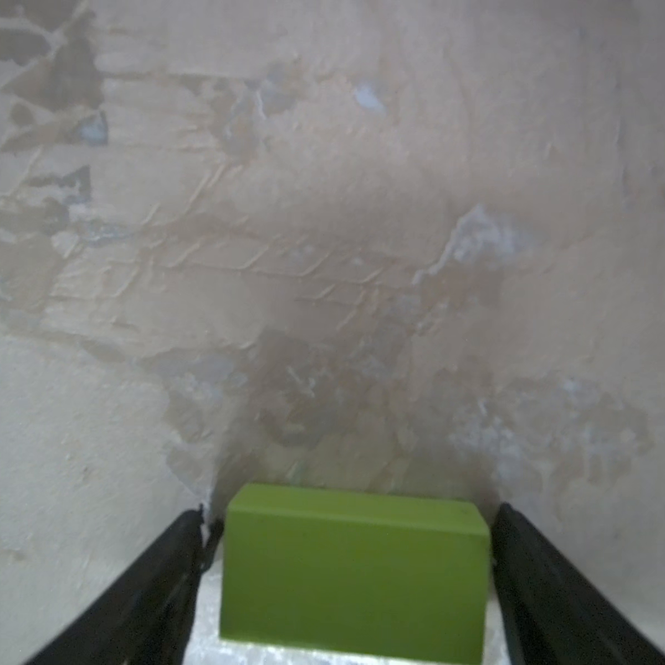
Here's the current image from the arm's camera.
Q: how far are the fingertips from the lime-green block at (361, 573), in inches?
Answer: 0.5 in
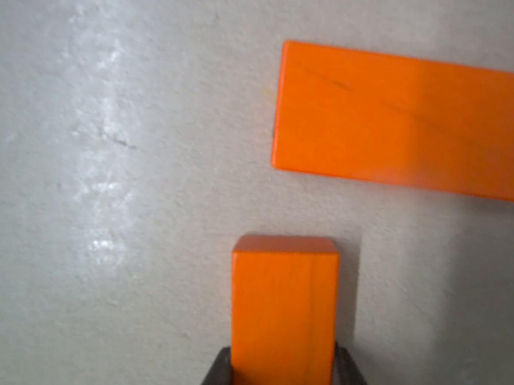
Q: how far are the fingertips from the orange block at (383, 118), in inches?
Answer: 3.0 in
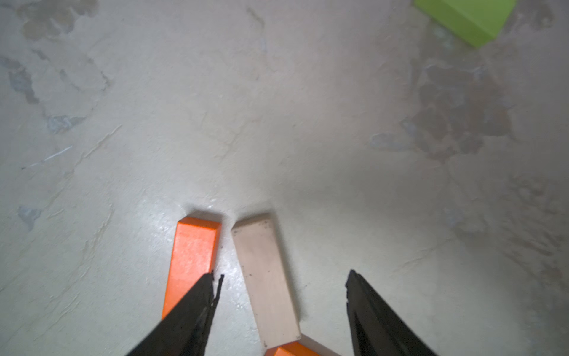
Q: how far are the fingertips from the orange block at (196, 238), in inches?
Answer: 3.1 in
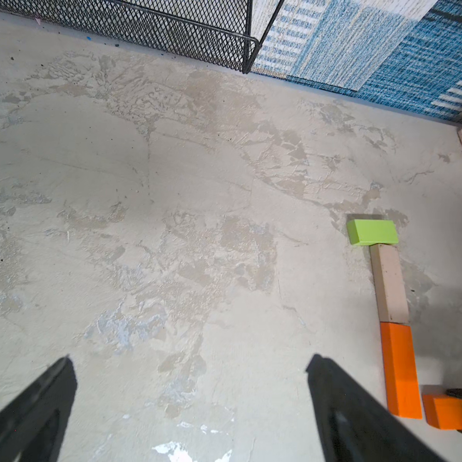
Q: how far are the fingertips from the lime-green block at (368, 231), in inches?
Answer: 12.7 in
